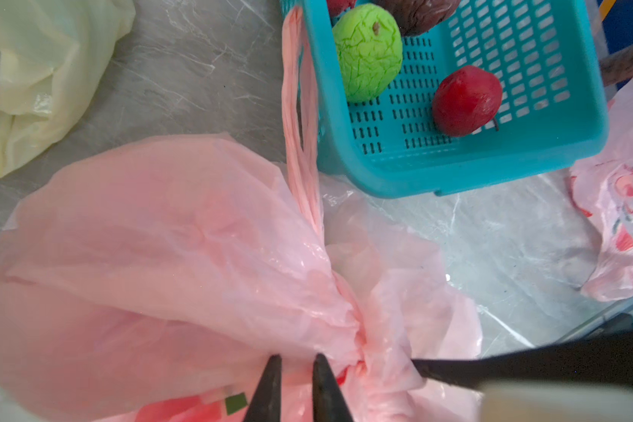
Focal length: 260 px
<question>The gripper needs to line up with the teal basket at pixel (x=528, y=40); what side-to-side move does that take?</question>
<answer>216 mm to the right</answer>
<question>How far does the arm still need to advance before the fingertips are even with the teal basket at pixel (x=528, y=40)?</question>
<answer>224 mm</answer>
<question>Per the end effector's camera, does it need to go up or down to point at the teal basket at pixel (x=528, y=40)?</question>
<answer>up</answer>
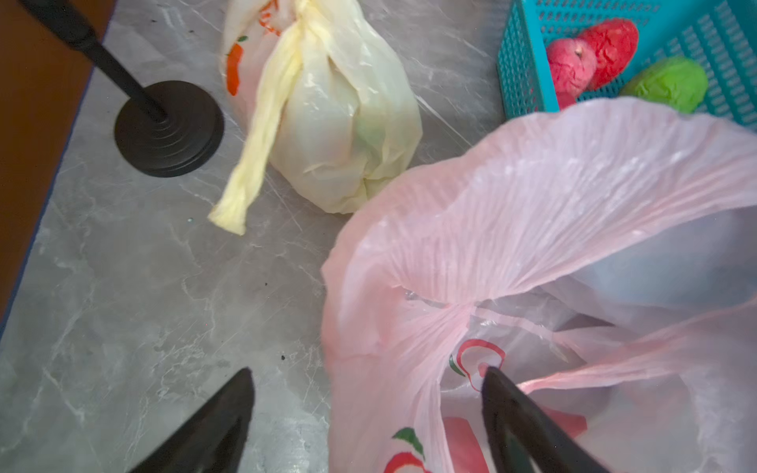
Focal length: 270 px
<question>The gripper needs to line up with the pink bag at pixel (x=500, y=220); what side-to-side move does that take?</question>
<answer>47 mm to the right</answer>
<question>How far does the arm still need to advance before the fingertips are even with the pink bag at pixel (x=500, y=220)?</question>
<answer>25 mm</answer>
<question>Per the end effector's camera, does it need to go up or down to point at the yellow plastic bag at pixel (x=327, y=105)?</question>
<answer>up</answer>
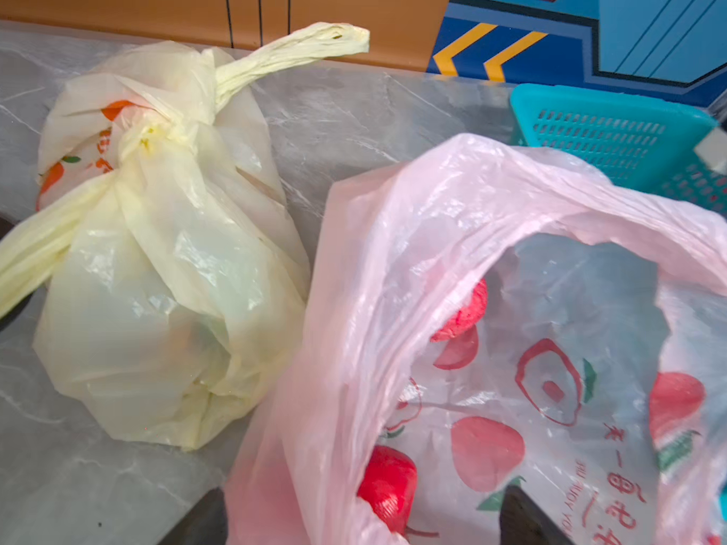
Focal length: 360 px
<question>The gripper needs to line up with the pink bag at pixel (x=515, y=419); what side-to-side move does that take?</question>
<answer>114 mm to the right</answer>
<question>How far does the arm still need to advance before the fingertips are even with the wrinkled red fruit at pixel (x=387, y=490)?</question>
<answer>88 mm</answer>
